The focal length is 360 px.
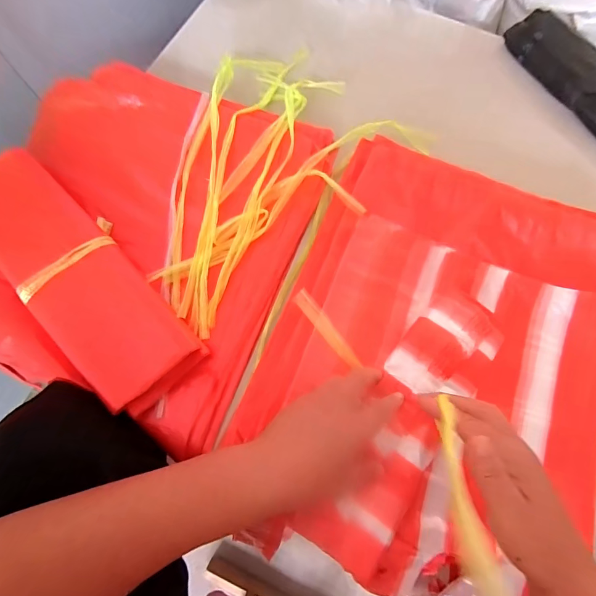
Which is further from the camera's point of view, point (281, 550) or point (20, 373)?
point (281, 550)

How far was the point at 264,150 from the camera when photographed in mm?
506

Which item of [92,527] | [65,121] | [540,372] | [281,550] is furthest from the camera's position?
[281,550]

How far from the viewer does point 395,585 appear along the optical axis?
0.996 ft

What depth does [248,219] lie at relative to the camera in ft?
1.535

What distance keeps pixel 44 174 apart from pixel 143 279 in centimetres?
19.4

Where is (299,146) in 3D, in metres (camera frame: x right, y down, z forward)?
(0.003, -0.206, 0.508)

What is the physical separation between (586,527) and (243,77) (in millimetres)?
753

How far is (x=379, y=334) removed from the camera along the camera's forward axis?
0.418 meters

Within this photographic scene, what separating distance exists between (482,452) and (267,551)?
0.290m

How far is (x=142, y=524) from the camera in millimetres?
260

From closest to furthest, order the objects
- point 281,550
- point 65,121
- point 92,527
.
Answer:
point 92,527 < point 65,121 < point 281,550

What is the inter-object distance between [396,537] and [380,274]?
28.0cm

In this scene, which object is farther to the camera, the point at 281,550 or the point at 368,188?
the point at 281,550

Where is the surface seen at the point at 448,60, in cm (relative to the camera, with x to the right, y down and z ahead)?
(26.7, -41.6, 65.6)

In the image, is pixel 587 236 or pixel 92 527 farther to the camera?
pixel 587 236

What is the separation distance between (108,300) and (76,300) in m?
0.032

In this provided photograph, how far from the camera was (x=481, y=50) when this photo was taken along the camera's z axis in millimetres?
625

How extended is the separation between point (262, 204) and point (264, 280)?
0.100 m

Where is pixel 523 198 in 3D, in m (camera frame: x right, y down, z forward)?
(0.284, -0.123, 0.453)

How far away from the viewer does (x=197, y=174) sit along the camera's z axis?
0.497 metres

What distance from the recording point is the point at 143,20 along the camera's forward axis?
2.327 feet

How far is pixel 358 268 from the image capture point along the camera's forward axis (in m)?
0.439
